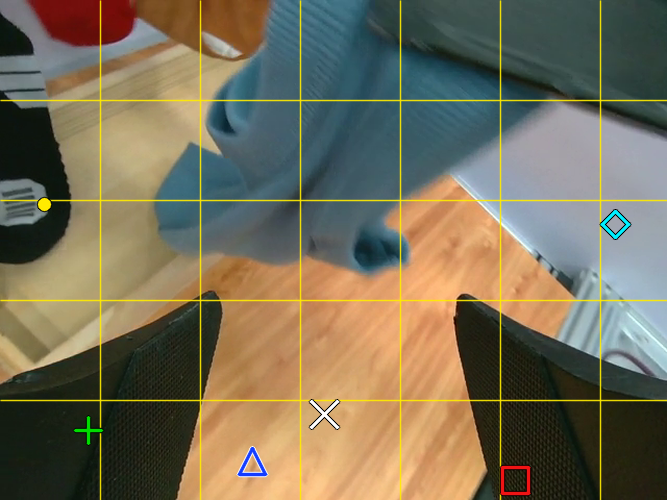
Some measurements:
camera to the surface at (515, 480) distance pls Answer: About 10.0 cm
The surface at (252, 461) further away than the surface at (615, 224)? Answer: No
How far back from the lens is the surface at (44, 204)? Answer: About 37.5 cm
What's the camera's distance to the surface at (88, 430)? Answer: About 7.2 cm
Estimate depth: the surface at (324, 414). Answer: About 43.8 cm
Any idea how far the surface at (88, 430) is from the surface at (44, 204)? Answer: About 38.9 cm
